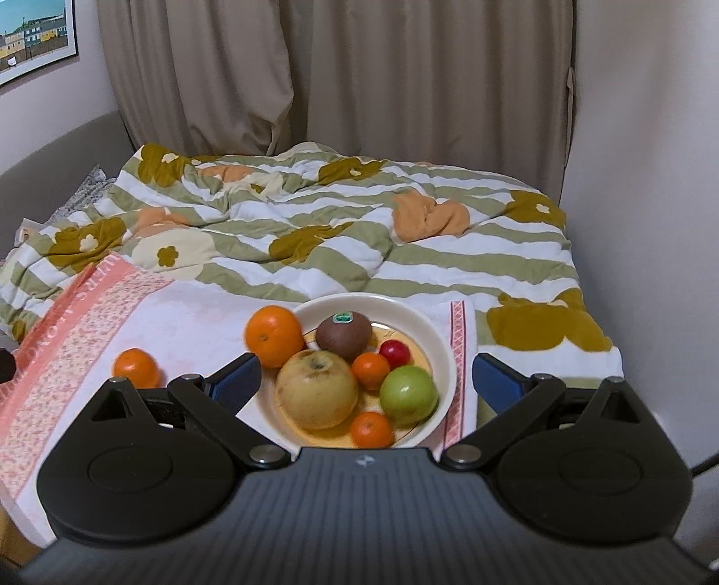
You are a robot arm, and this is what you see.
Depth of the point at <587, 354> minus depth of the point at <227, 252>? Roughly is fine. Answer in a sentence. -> I'd say -40 cm.
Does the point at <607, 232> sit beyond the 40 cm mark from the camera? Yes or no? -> yes
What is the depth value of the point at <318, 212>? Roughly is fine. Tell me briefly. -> Maybe 95 cm.
